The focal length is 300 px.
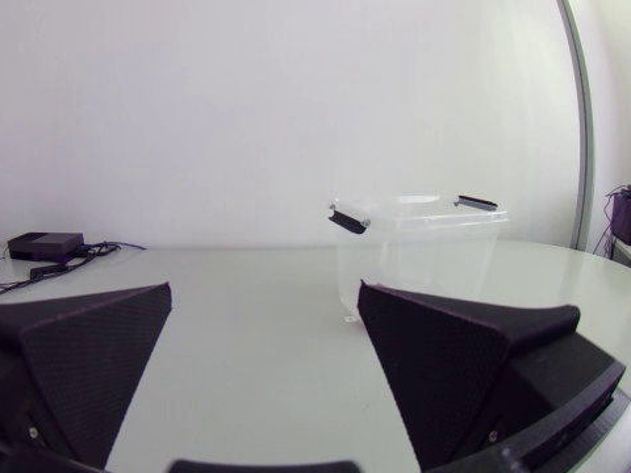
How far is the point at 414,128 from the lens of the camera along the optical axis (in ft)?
2.598

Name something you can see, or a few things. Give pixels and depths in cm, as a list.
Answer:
- container (421, 250): 38.7 cm

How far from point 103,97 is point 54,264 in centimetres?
48.6

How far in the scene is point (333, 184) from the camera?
2.607ft

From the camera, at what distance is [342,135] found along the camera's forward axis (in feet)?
2.505

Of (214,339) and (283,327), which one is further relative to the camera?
(283,327)

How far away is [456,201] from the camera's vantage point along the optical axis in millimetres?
556

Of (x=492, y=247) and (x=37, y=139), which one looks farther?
(x=37, y=139)

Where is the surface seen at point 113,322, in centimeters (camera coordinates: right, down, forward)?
(-5.0, 2.3, 6.1)

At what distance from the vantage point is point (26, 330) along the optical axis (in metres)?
0.033

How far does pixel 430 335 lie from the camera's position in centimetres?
7.1

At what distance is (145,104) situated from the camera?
25.33 inches

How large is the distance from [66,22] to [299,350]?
1.110 m

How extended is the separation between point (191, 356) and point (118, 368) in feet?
1.069

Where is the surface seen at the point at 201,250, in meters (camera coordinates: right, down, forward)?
(-0.308, 0.041, 0.771)

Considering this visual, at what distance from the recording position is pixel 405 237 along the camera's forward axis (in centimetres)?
36.8

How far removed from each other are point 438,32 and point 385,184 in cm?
53.5

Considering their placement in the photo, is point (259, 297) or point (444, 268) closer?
point (444, 268)
